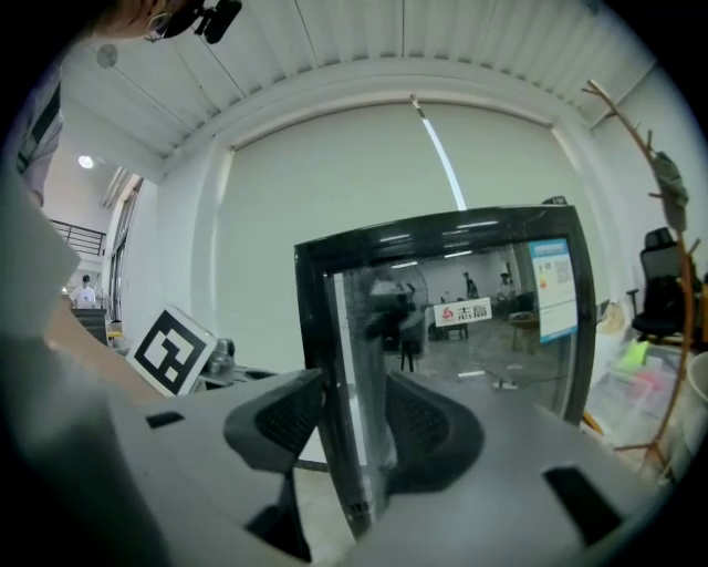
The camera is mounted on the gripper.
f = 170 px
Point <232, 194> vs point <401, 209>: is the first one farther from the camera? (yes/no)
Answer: Yes.
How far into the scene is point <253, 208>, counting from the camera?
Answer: Approximately 1033 mm.
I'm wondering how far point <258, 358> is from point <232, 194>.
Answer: Approximately 1283 mm.
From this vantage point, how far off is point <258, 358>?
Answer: Approximately 957 mm.
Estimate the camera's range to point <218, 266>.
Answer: Approximately 1038 mm.
